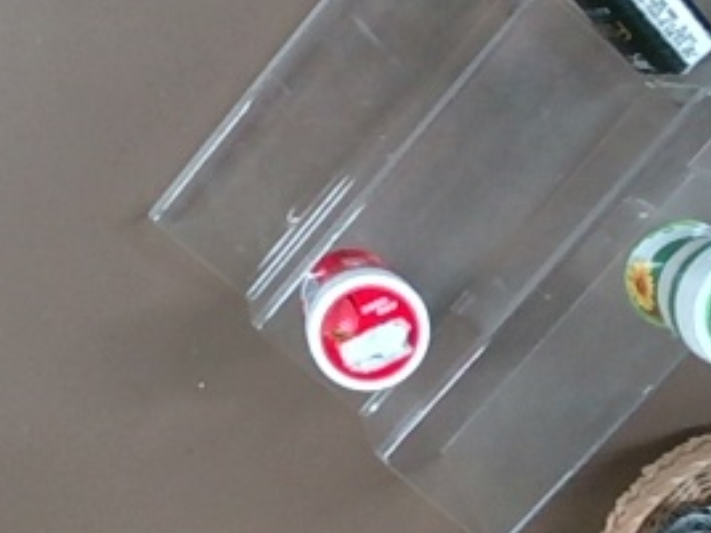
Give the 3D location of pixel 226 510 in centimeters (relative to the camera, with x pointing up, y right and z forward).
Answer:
(-15.1, -8.0, 64.6)

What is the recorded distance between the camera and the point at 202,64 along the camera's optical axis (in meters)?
0.59

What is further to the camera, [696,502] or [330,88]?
[696,502]

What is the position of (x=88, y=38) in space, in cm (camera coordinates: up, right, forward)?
(13.0, -15.1, 58.6)

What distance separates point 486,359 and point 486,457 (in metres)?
0.06

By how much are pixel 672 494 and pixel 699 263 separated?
27.7 centimetres

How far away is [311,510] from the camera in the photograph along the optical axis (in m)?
0.65

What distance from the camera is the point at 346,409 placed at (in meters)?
0.64

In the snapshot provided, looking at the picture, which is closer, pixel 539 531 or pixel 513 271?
pixel 513 271

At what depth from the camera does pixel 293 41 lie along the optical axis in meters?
0.59

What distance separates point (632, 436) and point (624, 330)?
0.08m

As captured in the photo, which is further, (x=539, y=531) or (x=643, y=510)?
(x=539, y=531)

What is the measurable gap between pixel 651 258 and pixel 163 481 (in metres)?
0.33

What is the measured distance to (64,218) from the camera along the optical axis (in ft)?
1.98

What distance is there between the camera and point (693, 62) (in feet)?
1.49

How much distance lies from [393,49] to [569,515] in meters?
0.31

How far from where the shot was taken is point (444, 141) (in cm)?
61.5

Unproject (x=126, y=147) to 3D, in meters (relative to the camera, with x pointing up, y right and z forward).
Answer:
(0.069, -0.133, 0.600)

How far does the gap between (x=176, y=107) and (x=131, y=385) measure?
0.17 meters

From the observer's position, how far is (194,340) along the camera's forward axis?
0.62 meters

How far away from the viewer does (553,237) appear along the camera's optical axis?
0.63 m
